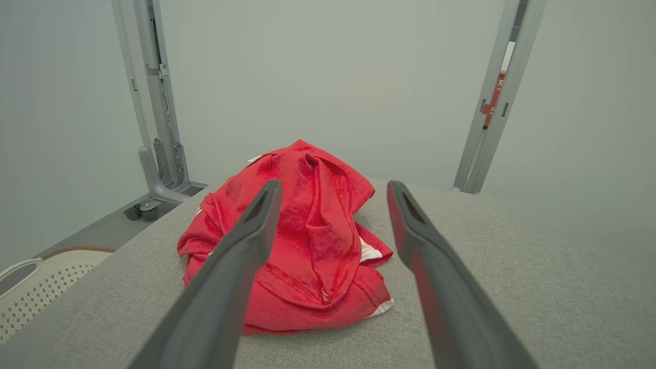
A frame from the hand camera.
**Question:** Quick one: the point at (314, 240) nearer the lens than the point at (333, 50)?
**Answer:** Yes.

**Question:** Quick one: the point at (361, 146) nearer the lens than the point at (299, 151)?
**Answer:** No.

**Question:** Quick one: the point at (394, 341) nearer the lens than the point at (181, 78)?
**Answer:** Yes.

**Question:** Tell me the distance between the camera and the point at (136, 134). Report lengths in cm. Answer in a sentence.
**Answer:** From where the picture was taken, the point at (136, 134) is about 84.4 cm away.

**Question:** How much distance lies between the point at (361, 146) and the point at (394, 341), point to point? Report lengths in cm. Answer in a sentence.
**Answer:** From the point at (361, 146) to the point at (394, 341) it is 63.5 cm.

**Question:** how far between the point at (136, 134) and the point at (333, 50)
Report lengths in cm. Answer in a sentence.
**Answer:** The point at (136, 134) and the point at (333, 50) sit about 69.9 cm from each other.

